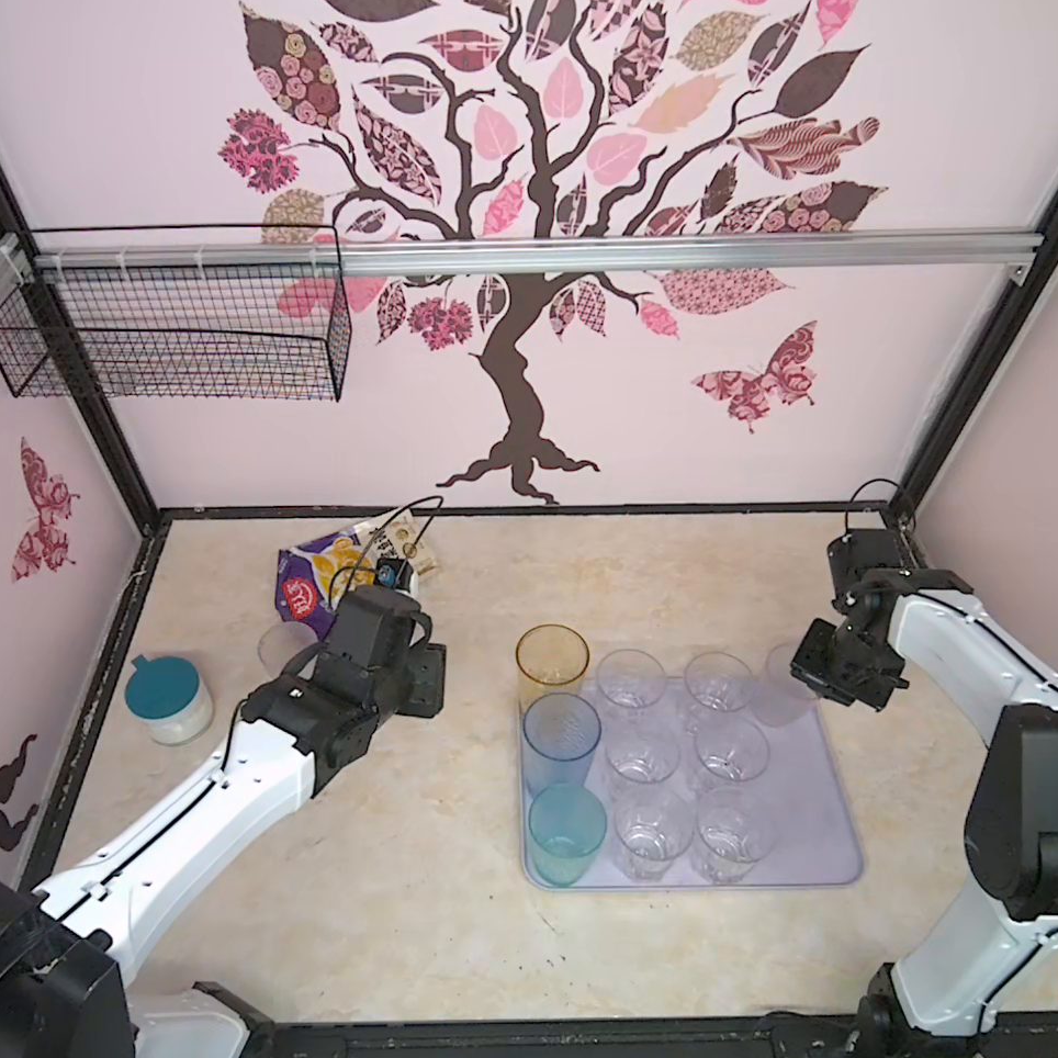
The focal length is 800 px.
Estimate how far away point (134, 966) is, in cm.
44.6
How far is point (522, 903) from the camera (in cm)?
86.3
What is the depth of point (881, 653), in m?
0.751
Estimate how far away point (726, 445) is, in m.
1.192
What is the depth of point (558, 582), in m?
1.150
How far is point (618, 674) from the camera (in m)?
0.995
